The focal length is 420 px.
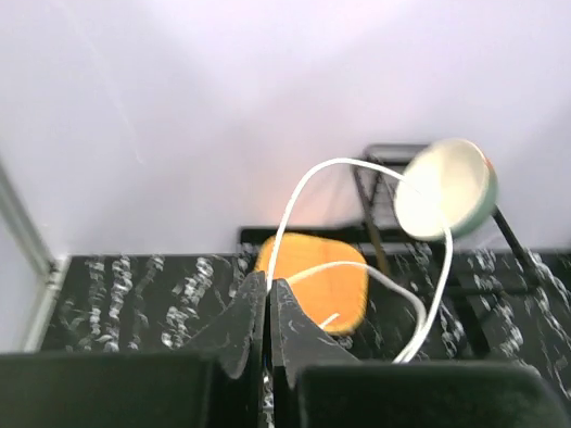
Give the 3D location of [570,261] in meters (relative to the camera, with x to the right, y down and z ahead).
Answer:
(0.615, 0.102, 0.912)

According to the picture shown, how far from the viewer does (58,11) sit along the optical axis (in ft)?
1.712

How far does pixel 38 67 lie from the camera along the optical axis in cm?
56.9

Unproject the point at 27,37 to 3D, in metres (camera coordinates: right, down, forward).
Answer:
(-0.331, -0.226, 0.540)

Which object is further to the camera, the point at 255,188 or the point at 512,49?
the point at 255,188

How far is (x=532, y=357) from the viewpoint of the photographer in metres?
0.741

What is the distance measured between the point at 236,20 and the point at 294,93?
13.3 centimetres

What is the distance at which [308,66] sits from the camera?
1.969ft

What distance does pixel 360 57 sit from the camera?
0.596 m

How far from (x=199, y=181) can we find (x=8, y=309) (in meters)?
0.403

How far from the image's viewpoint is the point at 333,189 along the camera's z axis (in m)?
0.770

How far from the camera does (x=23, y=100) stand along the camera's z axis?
1.965 feet

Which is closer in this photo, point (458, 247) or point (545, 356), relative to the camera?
point (545, 356)

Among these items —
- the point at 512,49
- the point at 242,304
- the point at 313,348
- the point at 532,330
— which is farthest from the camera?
the point at 532,330

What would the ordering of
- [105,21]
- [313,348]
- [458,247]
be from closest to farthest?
[313,348] → [105,21] → [458,247]

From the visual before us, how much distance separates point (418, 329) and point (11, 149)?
29.30 inches

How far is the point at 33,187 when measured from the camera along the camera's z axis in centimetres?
71.0

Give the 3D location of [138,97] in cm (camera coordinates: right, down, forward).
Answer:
(-21.2, -16.8, 61.0)

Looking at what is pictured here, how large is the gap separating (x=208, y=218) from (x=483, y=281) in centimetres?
56.4

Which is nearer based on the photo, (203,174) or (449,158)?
(449,158)

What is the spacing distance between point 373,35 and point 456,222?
275 millimetres

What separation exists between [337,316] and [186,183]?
0.342 meters

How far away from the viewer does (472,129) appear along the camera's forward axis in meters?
0.700
